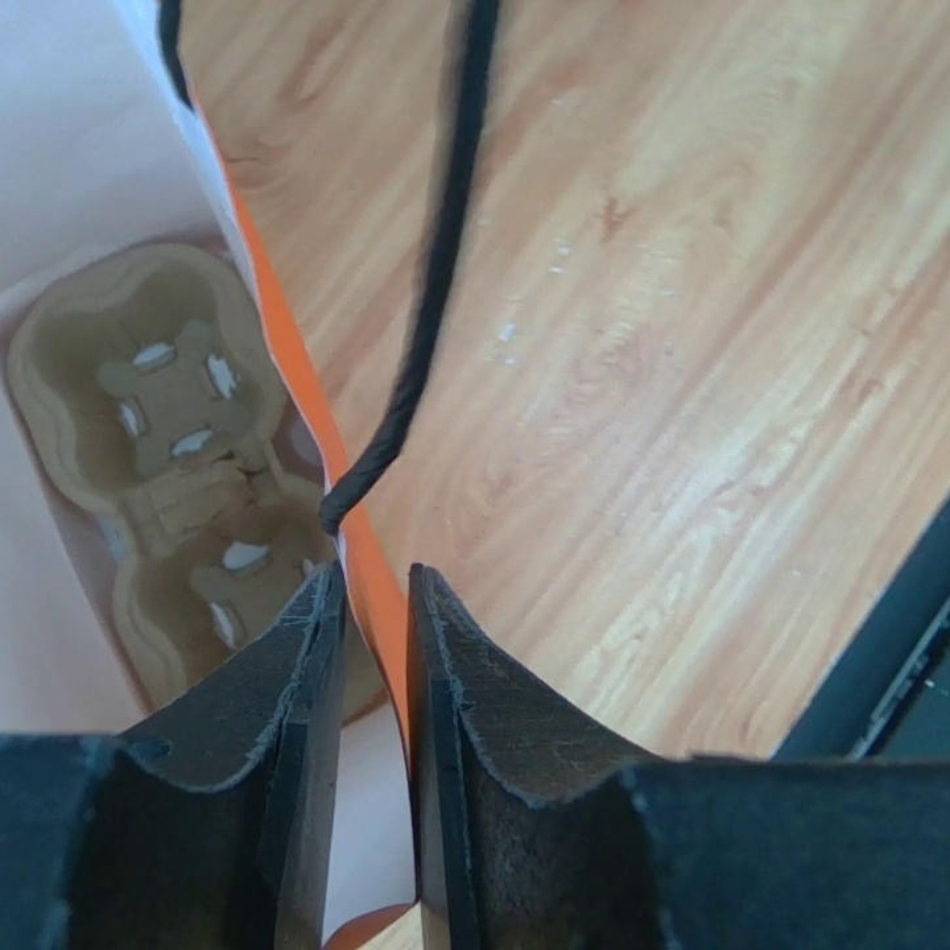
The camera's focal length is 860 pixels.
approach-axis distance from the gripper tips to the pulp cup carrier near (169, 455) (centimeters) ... 15.7
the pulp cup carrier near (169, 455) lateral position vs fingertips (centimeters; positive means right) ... -8.9
